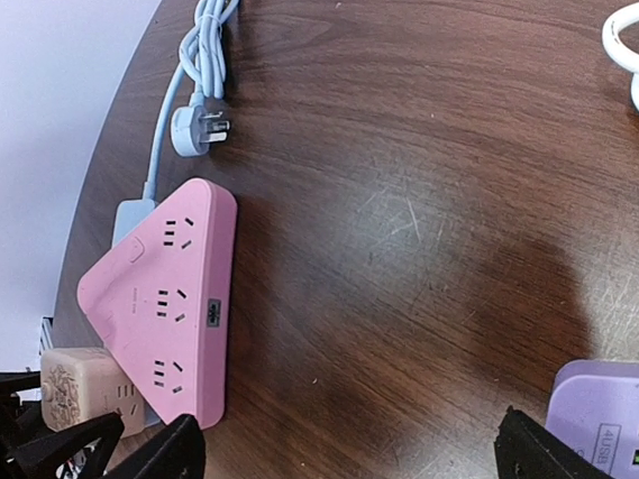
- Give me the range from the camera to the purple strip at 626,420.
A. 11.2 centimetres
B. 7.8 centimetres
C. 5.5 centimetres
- B. 7.8 centimetres
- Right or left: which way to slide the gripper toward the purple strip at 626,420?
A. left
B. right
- B. right
